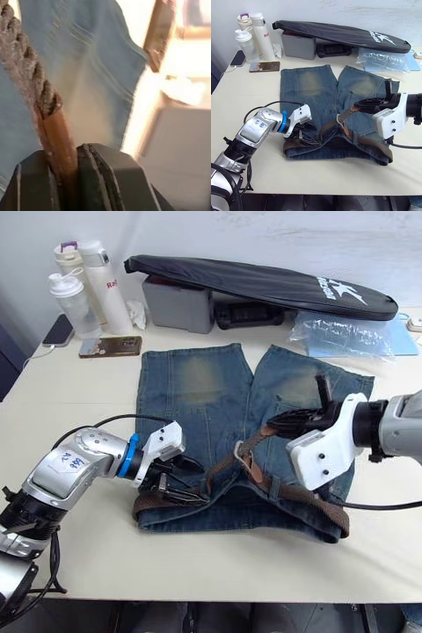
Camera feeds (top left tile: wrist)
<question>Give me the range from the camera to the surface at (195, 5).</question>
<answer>680 mm</answer>
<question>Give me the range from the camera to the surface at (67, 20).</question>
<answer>348 mm</answer>
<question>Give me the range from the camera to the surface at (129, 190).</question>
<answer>71 mm</answer>
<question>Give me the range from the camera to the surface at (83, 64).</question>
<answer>383 mm</answer>
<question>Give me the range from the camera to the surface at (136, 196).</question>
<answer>69 mm</answer>
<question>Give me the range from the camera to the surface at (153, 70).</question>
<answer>604 mm</answer>
